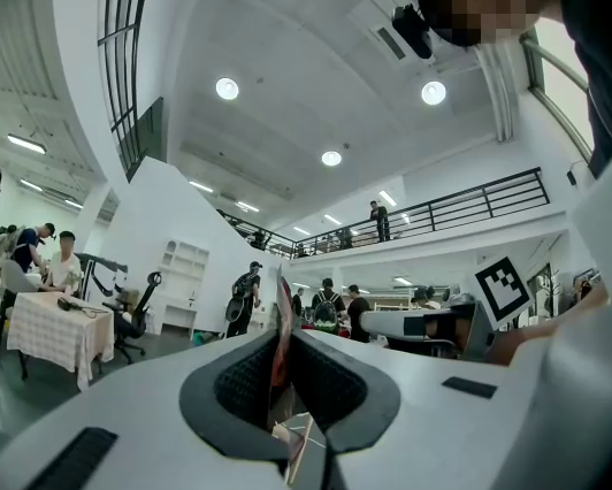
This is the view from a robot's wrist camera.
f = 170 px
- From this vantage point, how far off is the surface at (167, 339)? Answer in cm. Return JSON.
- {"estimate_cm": 282.2}
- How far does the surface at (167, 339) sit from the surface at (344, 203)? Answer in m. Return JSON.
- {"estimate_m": 9.229}
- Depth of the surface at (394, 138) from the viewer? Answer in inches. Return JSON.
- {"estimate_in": 213.9}
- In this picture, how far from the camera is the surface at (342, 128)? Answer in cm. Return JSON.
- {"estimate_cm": 546.6}
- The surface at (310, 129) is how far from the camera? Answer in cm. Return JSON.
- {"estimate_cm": 565.7}
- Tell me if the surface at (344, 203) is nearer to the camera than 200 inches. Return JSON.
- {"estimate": false}
